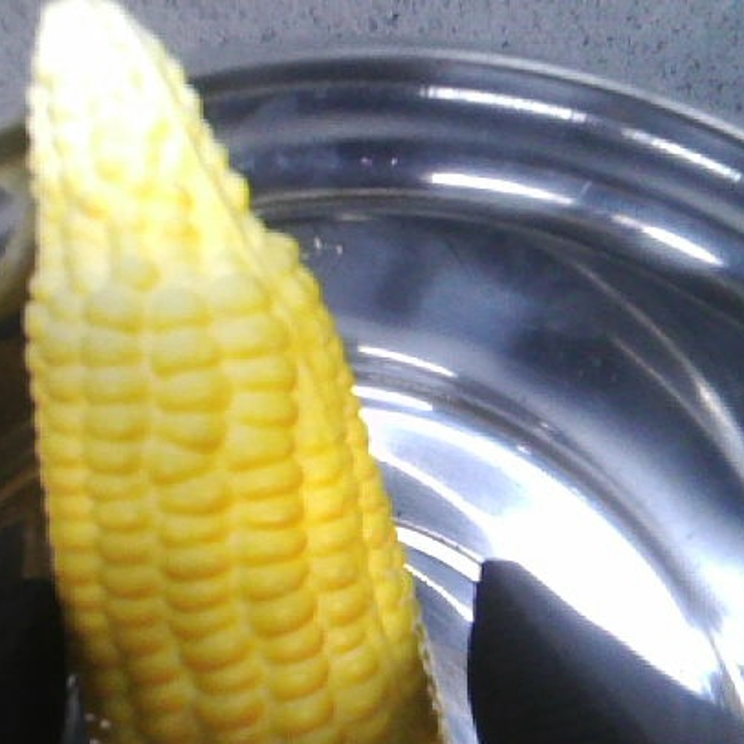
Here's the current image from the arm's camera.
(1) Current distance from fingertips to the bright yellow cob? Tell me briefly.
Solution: About 0.9 inches straight-line.
